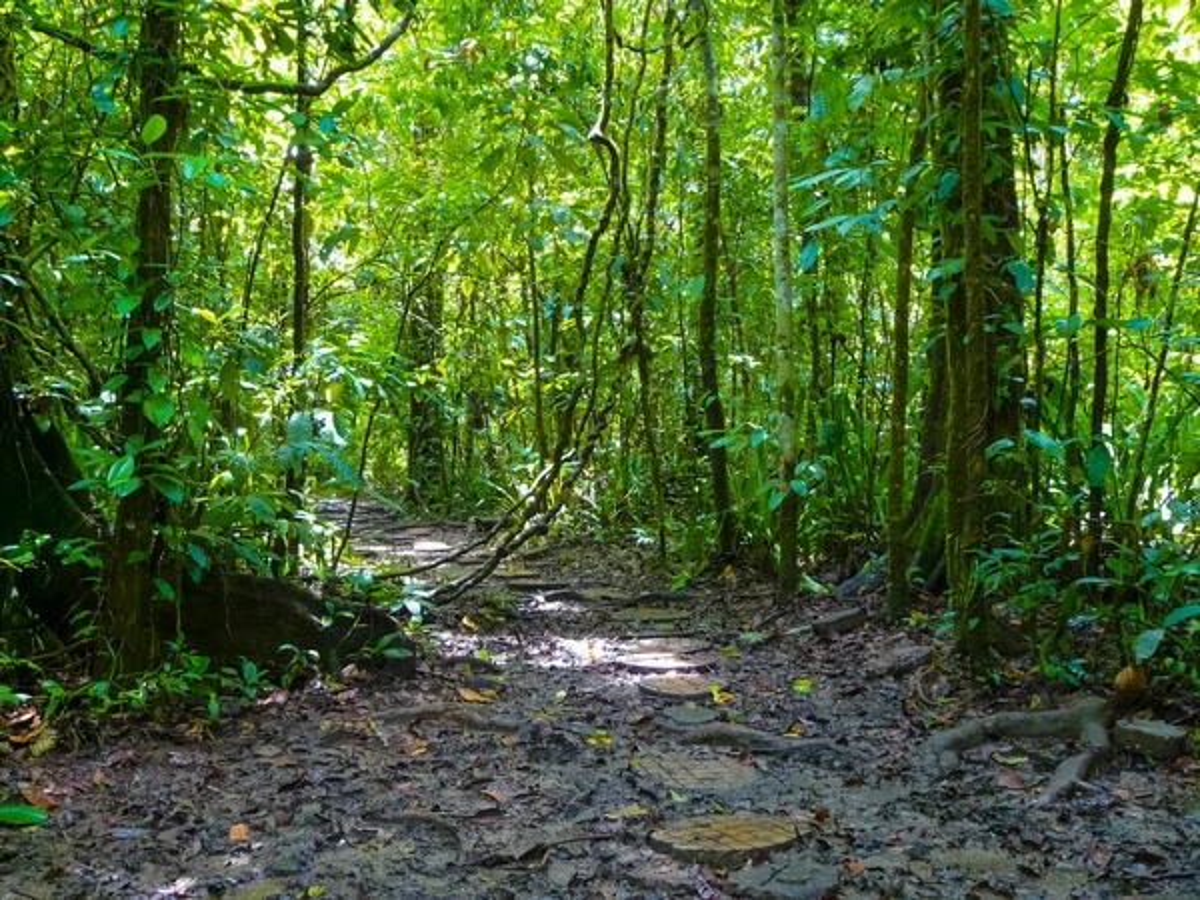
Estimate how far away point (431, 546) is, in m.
8.730
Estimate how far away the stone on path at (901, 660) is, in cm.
417.6
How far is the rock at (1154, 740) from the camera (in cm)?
302.0
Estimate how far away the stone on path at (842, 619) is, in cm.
497.3
